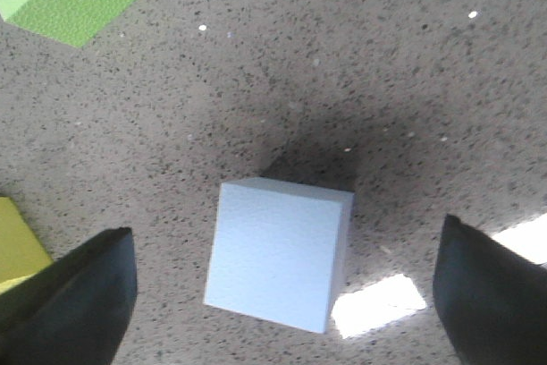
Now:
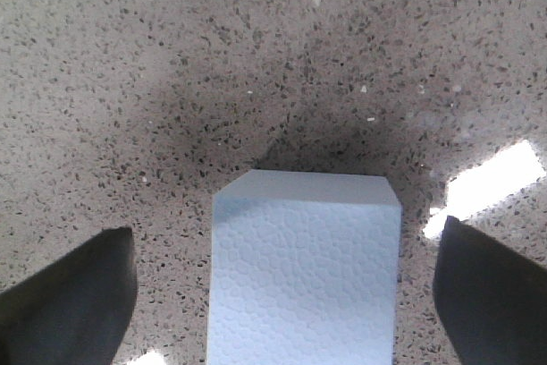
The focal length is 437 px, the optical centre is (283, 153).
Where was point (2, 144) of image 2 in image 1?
[84, 139]
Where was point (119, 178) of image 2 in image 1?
[163, 173]
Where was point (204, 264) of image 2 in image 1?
hidden
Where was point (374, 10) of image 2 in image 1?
[356, 73]
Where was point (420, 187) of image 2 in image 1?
[379, 204]
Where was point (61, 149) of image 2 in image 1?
[125, 148]
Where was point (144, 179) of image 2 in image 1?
[180, 175]
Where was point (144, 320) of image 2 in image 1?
[167, 281]
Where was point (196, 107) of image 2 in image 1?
[223, 128]
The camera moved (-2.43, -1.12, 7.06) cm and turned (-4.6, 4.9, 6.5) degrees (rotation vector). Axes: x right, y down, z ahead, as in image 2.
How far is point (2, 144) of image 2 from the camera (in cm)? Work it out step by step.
Same point in image 1: (84, 139)
Lens distortion: small
With the camera's turn undone = (84, 139) rotated by (4.6, -4.9, -6.5) degrees = (34, 128)
Shift in x = 34 - 2 = 32 px
Pixels from centre = 34 - 283 = -249 px
Depth = (focal length * move right - pixels from centre * move ahead) / shift = (437 * (-2.43) - (-249) * 7.06) / 32 = (-1061.91 - (-1757.94)) / 32 = 696.03 / 32 = 21.8 cm
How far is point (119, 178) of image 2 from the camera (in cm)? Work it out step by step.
Same point in image 1: (163, 173)
Lens distortion: small
With the camera's turn undone = (163, 173) rotated by (4.6, -4.9, -6.5) degrees = (123, 154)
Shift in y = 154 - 178 = -24 px
Pixels from centre = 154 - 153 = 1 px
Depth = (focal length * move down - pixels from centre * move ahead) / shift = (437 * (-1.12) - 1 * 7.06) / (-24) = (-489.44 - 7.06) / (-24) = -496.5 / (-24) = 20.7 cm
